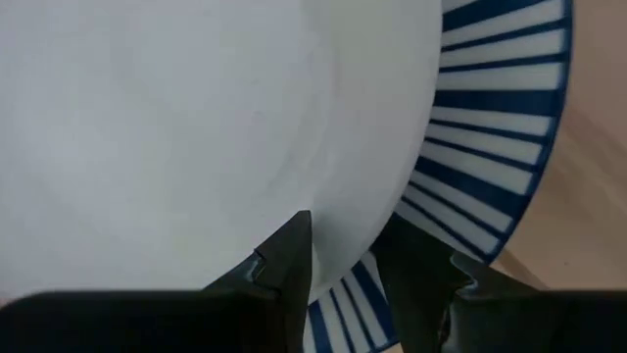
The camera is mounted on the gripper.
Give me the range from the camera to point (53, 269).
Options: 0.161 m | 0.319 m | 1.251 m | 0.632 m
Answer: 0.161 m
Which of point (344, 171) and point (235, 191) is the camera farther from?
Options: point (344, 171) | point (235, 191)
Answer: point (235, 191)
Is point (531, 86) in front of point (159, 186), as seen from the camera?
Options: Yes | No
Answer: Yes
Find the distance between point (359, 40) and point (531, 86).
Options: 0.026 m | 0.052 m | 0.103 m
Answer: 0.052 m
